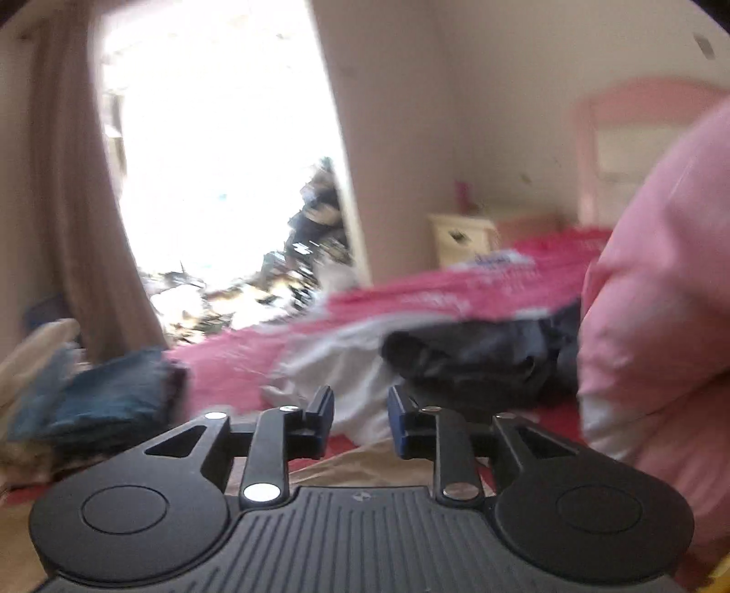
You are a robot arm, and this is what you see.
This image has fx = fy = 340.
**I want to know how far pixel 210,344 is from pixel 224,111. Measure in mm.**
~2588 mm

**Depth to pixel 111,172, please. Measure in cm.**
I'd say 126.0 cm.

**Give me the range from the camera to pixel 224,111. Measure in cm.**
239.4 cm.

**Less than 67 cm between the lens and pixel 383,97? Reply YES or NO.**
NO

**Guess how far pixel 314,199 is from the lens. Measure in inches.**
The camera is 81.5 in from pixel 314,199.

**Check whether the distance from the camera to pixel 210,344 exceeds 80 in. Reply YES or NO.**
NO

